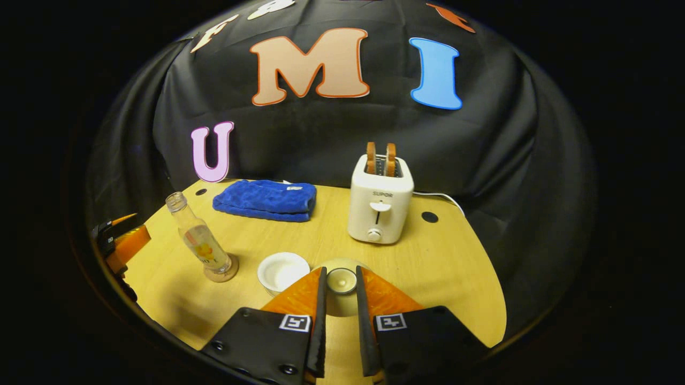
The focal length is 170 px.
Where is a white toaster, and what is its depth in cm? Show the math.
Location: (379, 191)
Endpoints: (350, 197), (409, 202)
Span in the image = sqrt((409 - 350)^2 + (202 - 197)^2) = 59 px
Real span ≈ 11.5 cm
Distance = focal length * real span / span in the image = 170 * 11.5 / 59 = 33.1 cm
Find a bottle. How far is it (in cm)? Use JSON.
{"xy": [220, 262], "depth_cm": 24.9}
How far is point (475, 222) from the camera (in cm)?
53.7
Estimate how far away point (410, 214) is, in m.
0.479
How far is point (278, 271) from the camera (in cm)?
26.5
